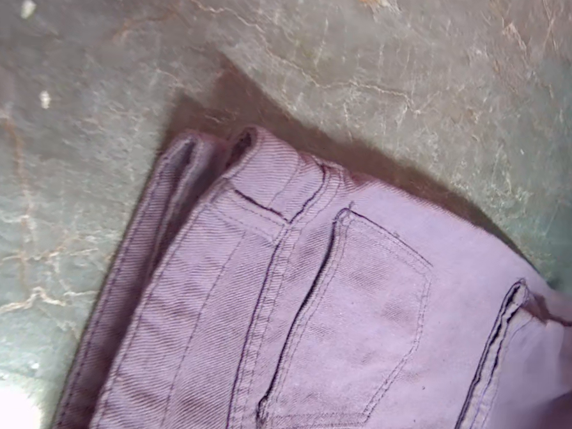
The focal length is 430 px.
what is distance of the spot at pixel (231, 366) to the camera
Report lengths in cm.
Answer: 21.4 cm
What distance is the spot at pixel (29, 287) from the camera at (cm)?
Answer: 16.8 cm
Check whether the spot at pixel (251, 154) lies at a greater depth than the spot at pixel (367, 316).
Answer: no
Tell me the distance from the camera to the spot at pixel (50, 227). Report lengths in cm.
Answer: 16.9 cm
Please tell me the depth of the spot at pixel (471, 1) as seen from the camera. Report lengths in cm.
Answer: 30.7 cm
Find the distance between the spot at pixel (114, 134) and the camera. Report lengths in cm.
Answer: 17.9 cm
Please compute the straight-line distance between the spot at pixel (114, 134) and the spot at pixel (471, 1). Report lengths in cm.
Answer: 25.6 cm
